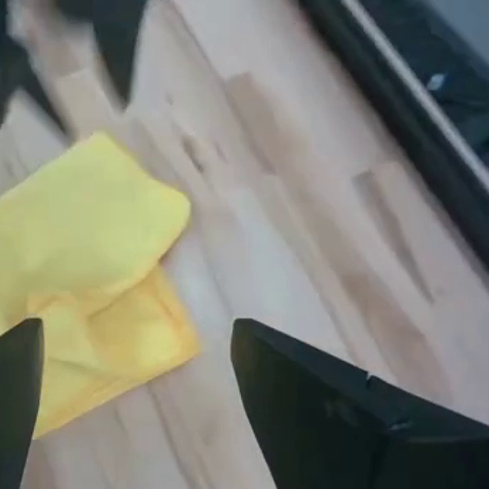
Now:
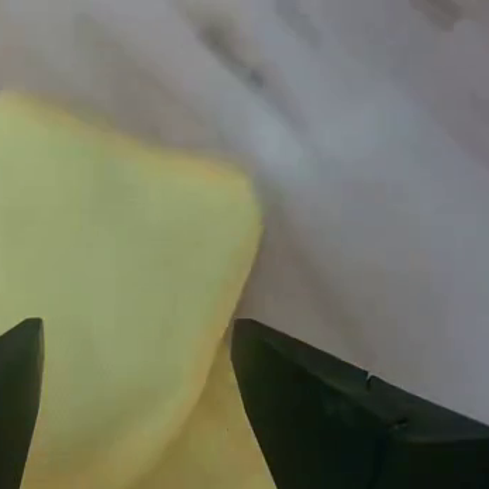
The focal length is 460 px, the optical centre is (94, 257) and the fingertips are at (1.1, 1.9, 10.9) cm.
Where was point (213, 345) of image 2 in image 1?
[157, 258]
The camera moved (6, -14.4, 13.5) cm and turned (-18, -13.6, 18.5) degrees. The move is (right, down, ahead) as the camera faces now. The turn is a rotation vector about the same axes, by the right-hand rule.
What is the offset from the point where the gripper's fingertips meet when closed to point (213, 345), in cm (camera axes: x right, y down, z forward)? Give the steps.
Match in image 1: (157, 258)
Lens distortion: small
Without the rotation = (157, 258) rotated by (18, 13.6, -18.5) degrees = (252, 63)
Disparity in y = 63 - 345 = -282 px
Pixels from centre = 63 - 257 = -194 px
Depth = (focal length × move down - pixels from centre × move ahead) / disparity = (460 × (-14.4) - (-194) × 13.5) / (-282) = (-6624 - (-2619)) / (-282) = -4005 / (-282) = 14.2 cm
Right of the camera = (x - centre x) × depth / focal length = (213 - 94) × 14.2 / 460 = 3.7 cm
Down from the camera = (y - centre y) × depth / focal length = (345 - 257) × 14.2 / 460 = 2.7 cm
From the fingertips = (right, down, depth) - fingertips = (3.7, 2.7, 14.2) - (1.1, 1.9, 10.9) = (2.6, 0.8, 3.3) cm
Between the fingers? no
